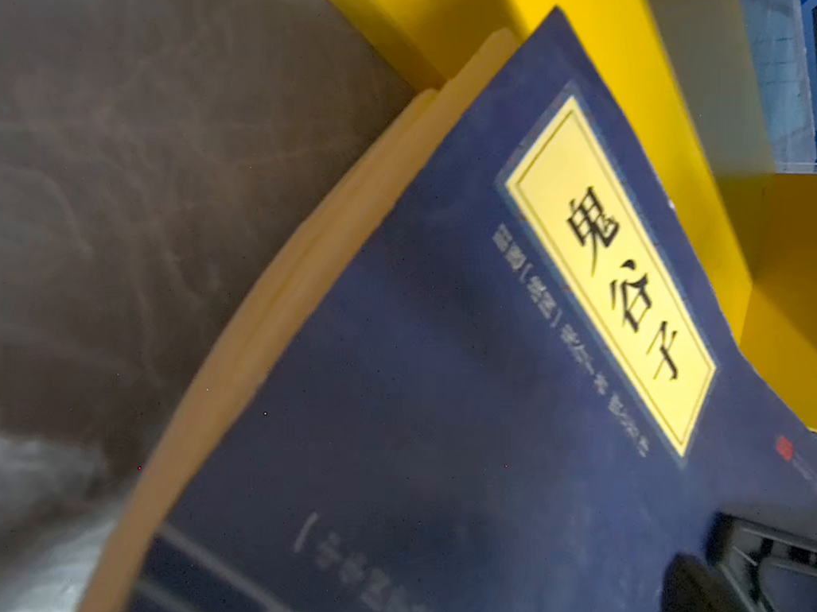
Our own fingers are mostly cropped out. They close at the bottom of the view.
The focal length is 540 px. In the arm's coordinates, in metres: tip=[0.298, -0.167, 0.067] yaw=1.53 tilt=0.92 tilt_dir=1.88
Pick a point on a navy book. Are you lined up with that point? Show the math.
Navy book: at (479, 418)
Going straight down, the gripper lands at: (461, 590)
Error right in the image ≈ 0.010 m
Error up in the image ≈ 0.026 m
Image right, in the arm's axes = (cos(yaw), sin(yaw)) = (cos(1.53), sin(1.53)) = (0.041, 0.999)
Image up, in the arm's axes = (-sin(yaw), cos(yaw)) = (-0.999, 0.041)
Move = error right × image right + error up × image up = 0.010 × (0.041, 0.999) + 0.026 × (-0.999, 0.041) = (-0.026, 0.011) m
Goal = tip + move = (0.298, -0.167) + (-0.026, 0.011) = (0.272, -0.156) m
Distance to move = √((-0.026)² + 0.011²) = 0.028 m
Lined up (within 0.02 m)? 0.028 ≥ 0.02, so no
